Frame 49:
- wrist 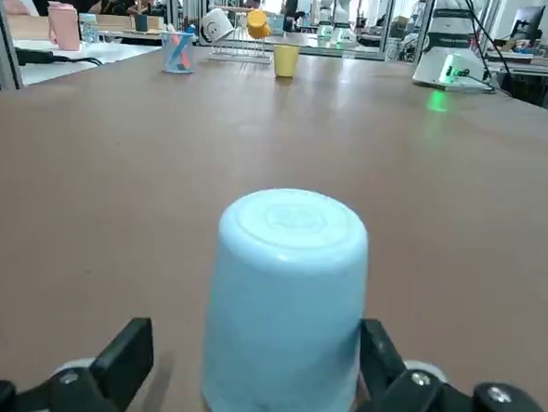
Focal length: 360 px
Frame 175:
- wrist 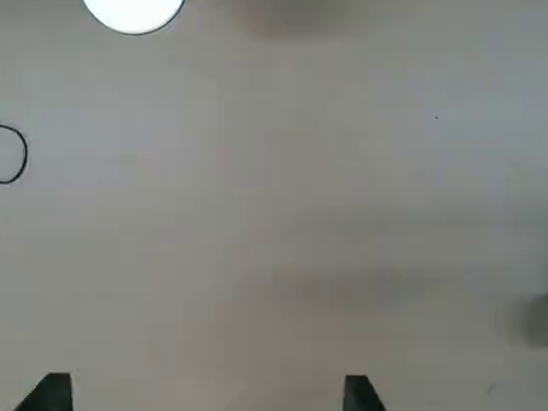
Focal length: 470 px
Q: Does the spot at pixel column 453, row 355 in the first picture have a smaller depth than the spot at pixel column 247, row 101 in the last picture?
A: yep
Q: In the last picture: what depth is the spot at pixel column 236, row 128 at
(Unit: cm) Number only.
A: 63.1
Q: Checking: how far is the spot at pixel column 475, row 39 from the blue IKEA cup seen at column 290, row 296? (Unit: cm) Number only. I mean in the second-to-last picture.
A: 115.7
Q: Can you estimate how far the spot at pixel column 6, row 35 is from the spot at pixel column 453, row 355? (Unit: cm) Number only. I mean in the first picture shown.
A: 75.9
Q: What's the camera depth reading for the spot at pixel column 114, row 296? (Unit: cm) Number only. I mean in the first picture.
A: 21.1
